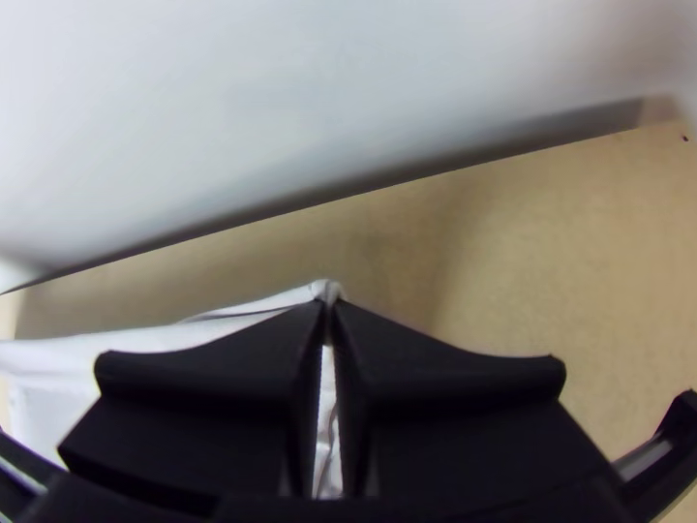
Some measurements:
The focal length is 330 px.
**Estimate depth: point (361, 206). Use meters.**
Close to 0.226 meters.

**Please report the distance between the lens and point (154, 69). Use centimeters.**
Close to 14.1 centimeters.

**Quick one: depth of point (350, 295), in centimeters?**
The camera is 20.8 centimeters from point (350, 295).

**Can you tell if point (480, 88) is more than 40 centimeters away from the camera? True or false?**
False

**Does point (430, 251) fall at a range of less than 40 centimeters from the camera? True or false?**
True

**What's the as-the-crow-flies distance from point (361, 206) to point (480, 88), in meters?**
It comes to 0.121 meters.

